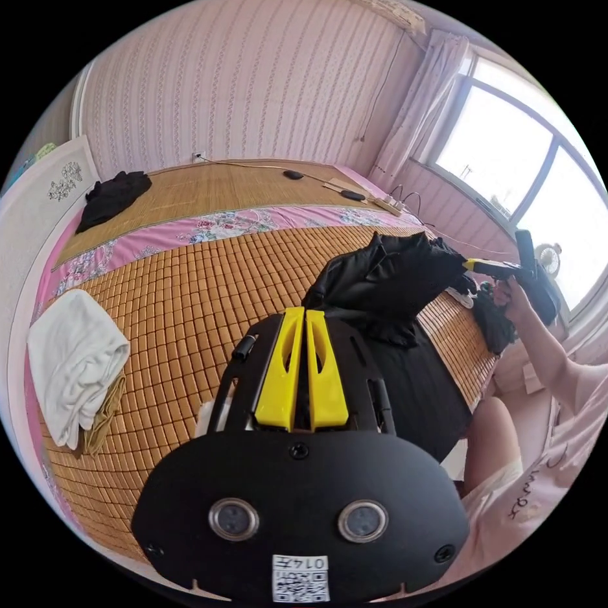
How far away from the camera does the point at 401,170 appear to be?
1.610m

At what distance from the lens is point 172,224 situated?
597 millimetres

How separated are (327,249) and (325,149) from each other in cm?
158.1

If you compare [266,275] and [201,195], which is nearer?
[266,275]

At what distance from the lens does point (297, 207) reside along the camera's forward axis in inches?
33.24

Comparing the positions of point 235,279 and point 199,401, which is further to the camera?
point 235,279

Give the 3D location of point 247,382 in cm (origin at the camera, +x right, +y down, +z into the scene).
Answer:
(-2.4, 3.3, 7.1)

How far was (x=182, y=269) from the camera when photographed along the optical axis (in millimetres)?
486

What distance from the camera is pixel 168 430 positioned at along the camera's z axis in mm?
255

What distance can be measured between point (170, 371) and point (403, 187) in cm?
249.4

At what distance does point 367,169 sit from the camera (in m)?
1.804

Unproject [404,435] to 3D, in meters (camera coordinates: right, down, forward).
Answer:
(0.256, 0.331, 0.348)

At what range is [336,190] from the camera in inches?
43.52

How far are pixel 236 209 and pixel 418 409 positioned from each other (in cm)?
100.5

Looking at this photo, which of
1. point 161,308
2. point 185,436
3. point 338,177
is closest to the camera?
point 185,436

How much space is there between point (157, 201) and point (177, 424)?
1.034m

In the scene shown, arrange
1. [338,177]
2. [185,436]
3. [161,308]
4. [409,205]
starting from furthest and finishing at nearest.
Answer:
[409,205]
[338,177]
[161,308]
[185,436]

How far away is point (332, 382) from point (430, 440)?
1.808 feet

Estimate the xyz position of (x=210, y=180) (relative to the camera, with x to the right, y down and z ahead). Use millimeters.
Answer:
(-570, -758, 886)

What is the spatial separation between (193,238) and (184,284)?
224 mm

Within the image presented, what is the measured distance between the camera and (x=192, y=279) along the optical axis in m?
0.476

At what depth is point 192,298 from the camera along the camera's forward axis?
17.43 inches

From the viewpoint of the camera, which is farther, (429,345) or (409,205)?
(409,205)
